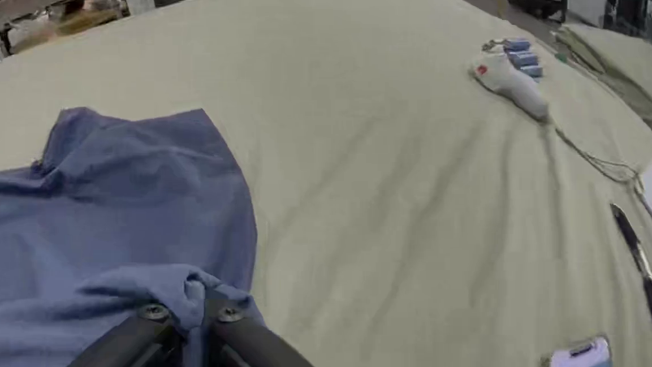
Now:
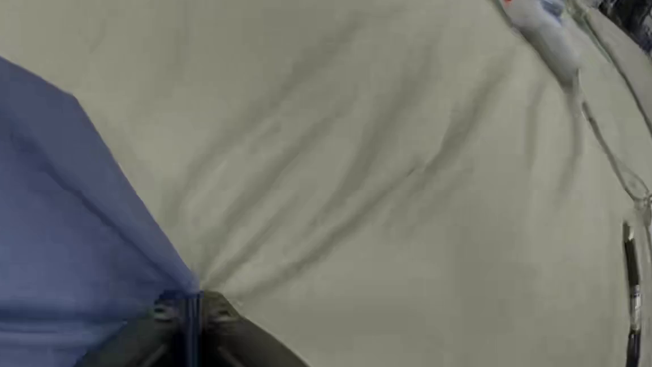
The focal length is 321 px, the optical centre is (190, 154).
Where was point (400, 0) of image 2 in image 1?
[393, 96]
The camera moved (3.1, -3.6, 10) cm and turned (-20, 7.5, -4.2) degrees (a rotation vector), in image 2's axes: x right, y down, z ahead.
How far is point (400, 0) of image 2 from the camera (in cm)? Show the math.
In image 1: (393, 96)
Lens distortion: too large to triangulate
Estimated depth ~ 20.0 cm
